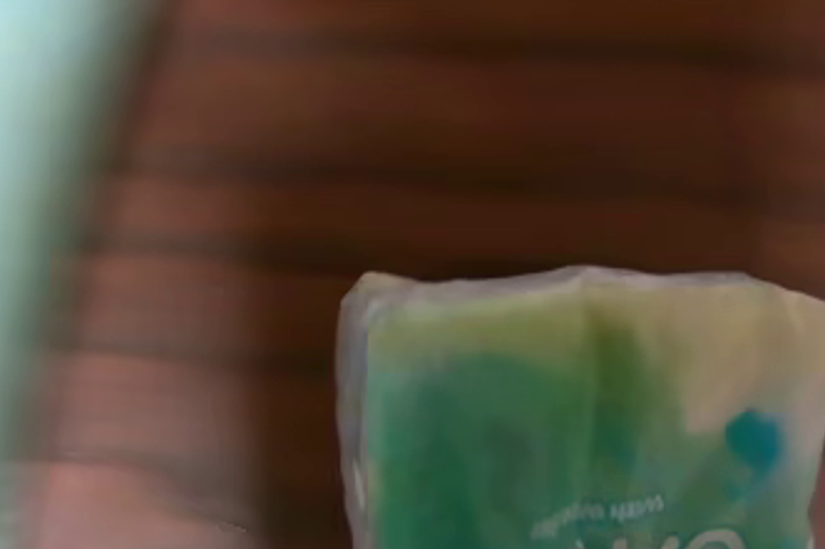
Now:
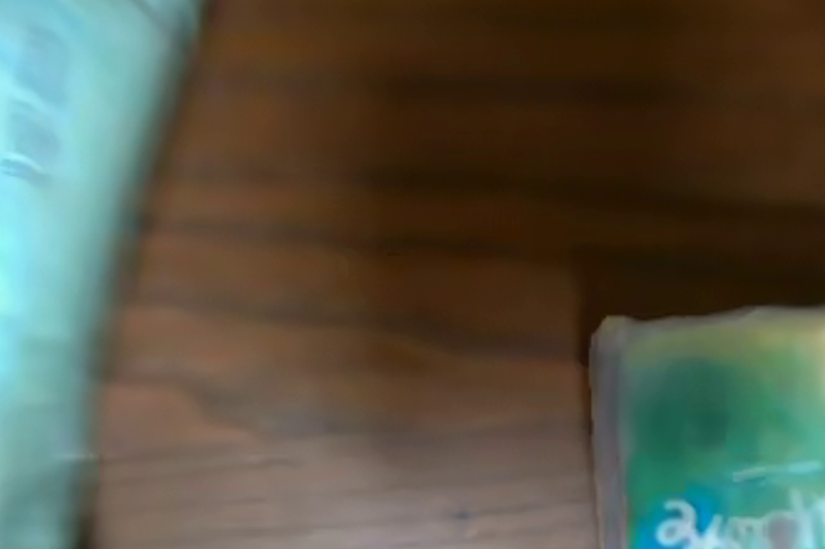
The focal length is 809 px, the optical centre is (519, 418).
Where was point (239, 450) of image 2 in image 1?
out of view
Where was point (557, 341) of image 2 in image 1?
hidden
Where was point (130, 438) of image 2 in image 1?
[70, 538]
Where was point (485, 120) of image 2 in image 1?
[564, 98]
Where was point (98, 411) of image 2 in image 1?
[24, 502]
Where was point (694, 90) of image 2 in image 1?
out of view
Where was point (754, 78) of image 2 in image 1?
out of view
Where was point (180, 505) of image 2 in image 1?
out of view
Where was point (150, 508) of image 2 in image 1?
out of view
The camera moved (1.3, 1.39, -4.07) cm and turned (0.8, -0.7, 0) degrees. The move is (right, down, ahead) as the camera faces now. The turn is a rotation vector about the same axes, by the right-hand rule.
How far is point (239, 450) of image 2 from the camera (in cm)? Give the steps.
In image 1: out of view, so can't triangulate
Depth ≈ 15.0 cm
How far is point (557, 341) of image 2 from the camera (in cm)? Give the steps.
In image 1: hidden, so can't triangulate
Depth ≈ 15.1 cm
